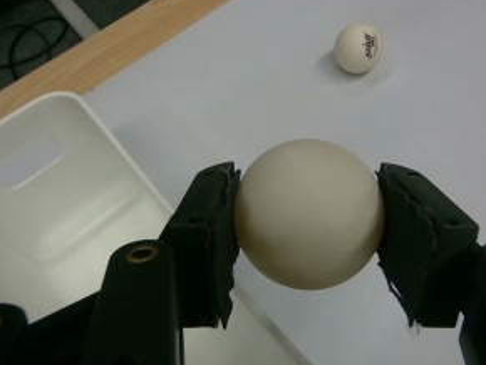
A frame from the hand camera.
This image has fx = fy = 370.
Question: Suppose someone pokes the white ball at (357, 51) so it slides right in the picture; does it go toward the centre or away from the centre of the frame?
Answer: away from the centre

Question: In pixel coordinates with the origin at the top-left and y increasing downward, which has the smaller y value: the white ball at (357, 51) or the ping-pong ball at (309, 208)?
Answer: the white ball

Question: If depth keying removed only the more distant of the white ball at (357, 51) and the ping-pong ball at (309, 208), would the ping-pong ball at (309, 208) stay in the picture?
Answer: yes

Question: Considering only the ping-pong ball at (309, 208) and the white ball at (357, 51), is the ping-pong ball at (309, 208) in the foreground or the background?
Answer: the foreground

